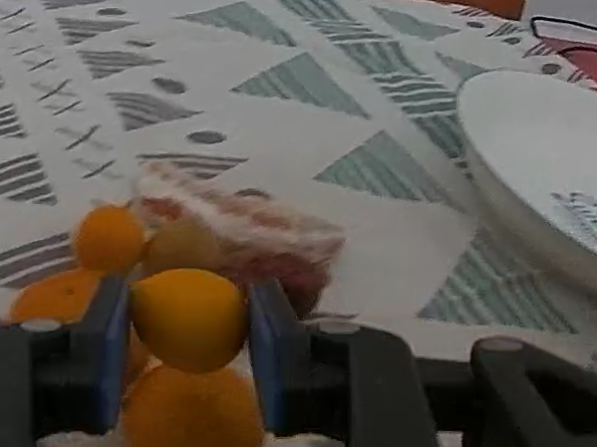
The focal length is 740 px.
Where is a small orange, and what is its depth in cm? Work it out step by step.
Pixel: (110, 238)
Opposite edges: (74, 236), (145, 241)
Span in pixels = sqrt((145 - 74)^2 + (241 - 236)^2) = 71 px
Actual span: about 2.5 cm
Depth = focal length * actual span / span in pixels = 740 * 2.5 / 71 = 26.1 cm
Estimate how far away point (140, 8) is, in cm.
46.8
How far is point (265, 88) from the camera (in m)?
0.409
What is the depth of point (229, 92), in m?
0.396
